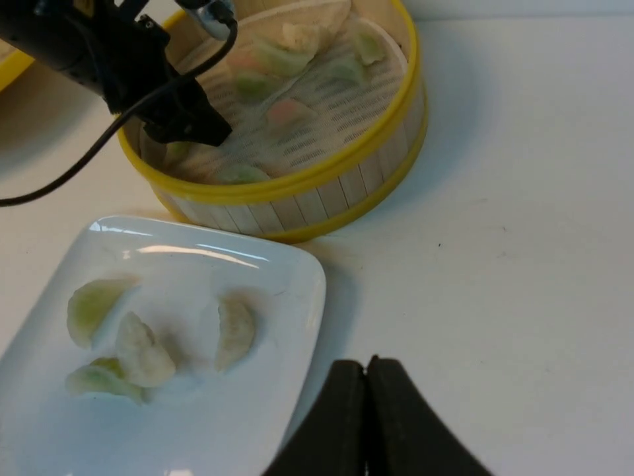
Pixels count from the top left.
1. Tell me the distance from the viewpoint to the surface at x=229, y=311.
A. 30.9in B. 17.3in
B
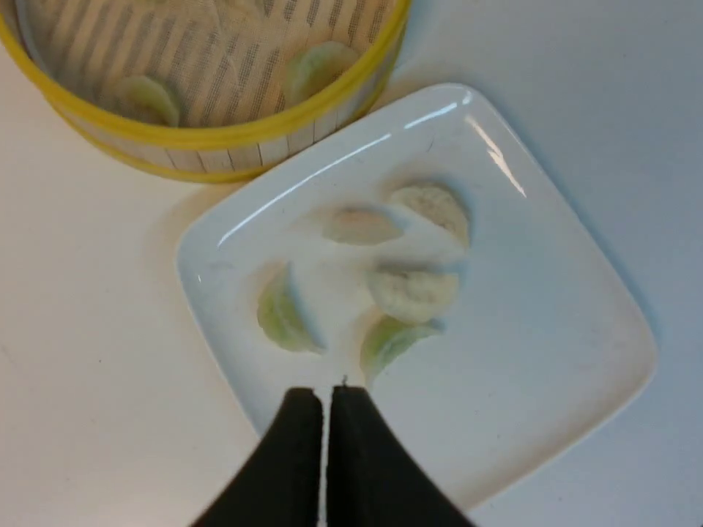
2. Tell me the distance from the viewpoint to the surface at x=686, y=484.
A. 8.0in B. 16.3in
B
